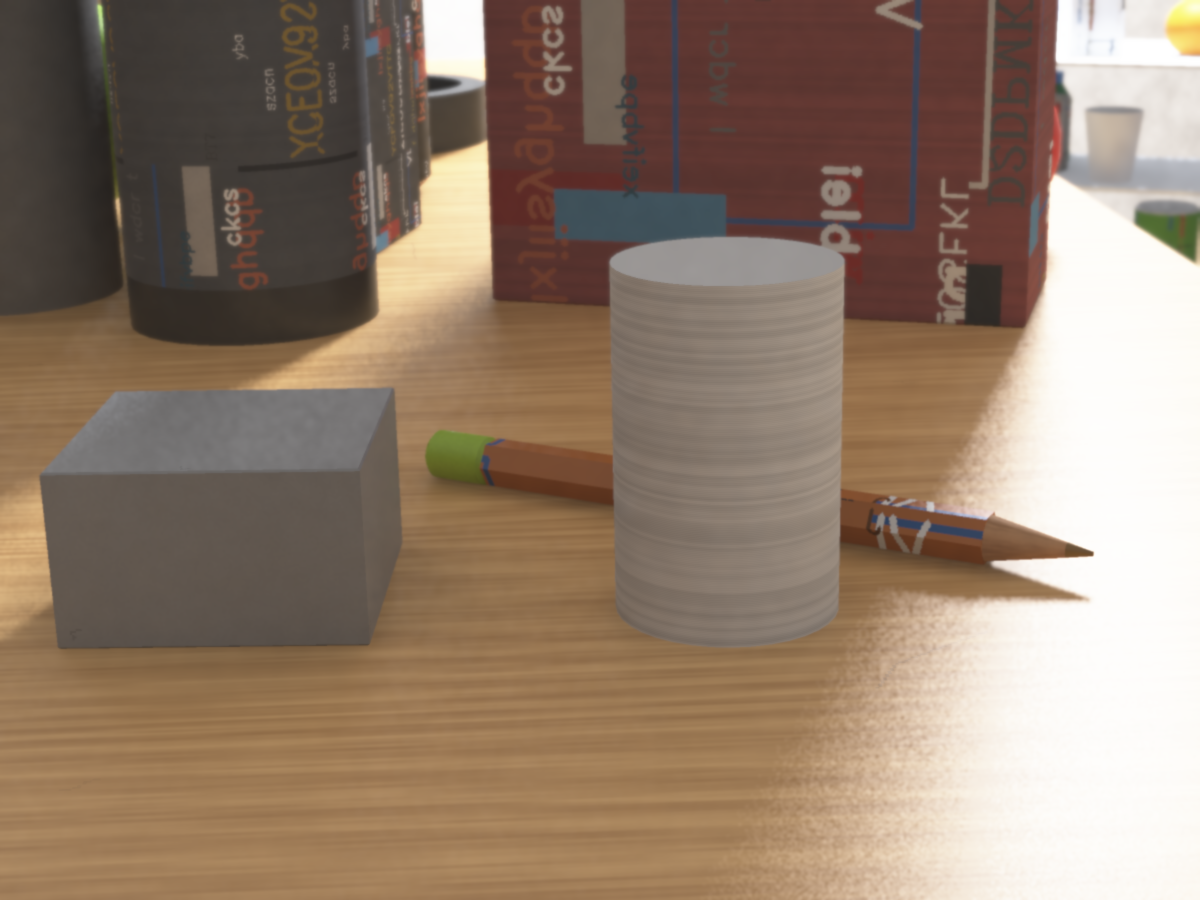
Along the viewing direction, how far away is the block at [225, 519], in m? Reply in plain English.
Answer: 0.328m, roughly.
What's the depth to the cylinder at [727, 438], in m? Reply in plain English.
Answer: Estimated at 0.320m.
Answer this for the image: pixel [652, 230] closer to the camera than pixel [926, 640]? Write 1 for yes and 0 for no.
Answer: 0
Could you check which is nearer to the camera, pixel [420, 37] or pixel [370, 274]? Reply in plain English.
Answer: I'd say pixel [370, 274].
How far does the camera sit from pixel [540, 833], in m? Reply in plain English.
Answer: Around 0.271m.
How far is the cylinder at [727, 438] to the block at [225, 519], in m? Reply in plain English.
Answer: Just about 0.083m.
what depth is pixel [878, 523] at
In m, please. Reply in plain English.
Answer: 0.369m or so.
